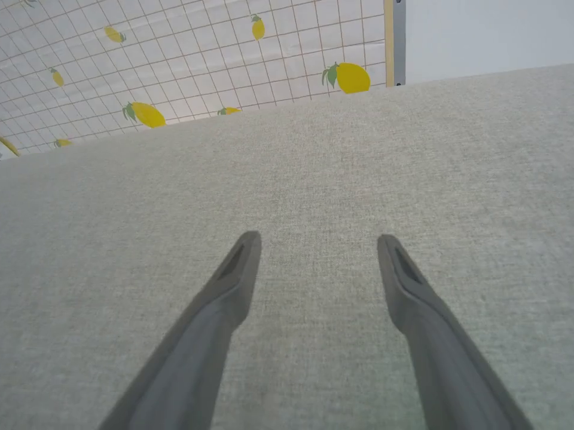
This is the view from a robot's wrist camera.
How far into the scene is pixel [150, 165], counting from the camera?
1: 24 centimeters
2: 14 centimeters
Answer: 1
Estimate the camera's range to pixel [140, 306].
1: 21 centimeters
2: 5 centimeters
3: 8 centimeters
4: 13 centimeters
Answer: 4
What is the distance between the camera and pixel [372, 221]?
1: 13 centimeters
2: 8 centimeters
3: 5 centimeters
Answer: 1
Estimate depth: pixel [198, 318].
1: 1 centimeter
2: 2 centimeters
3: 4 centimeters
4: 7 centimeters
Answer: 4
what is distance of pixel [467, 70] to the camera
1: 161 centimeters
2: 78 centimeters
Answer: 2
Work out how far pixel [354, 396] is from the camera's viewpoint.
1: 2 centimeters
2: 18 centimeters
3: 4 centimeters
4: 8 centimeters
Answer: 4
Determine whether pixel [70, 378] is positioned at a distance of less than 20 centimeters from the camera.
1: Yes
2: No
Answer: 1
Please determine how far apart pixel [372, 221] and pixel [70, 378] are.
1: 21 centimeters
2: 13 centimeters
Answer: 2
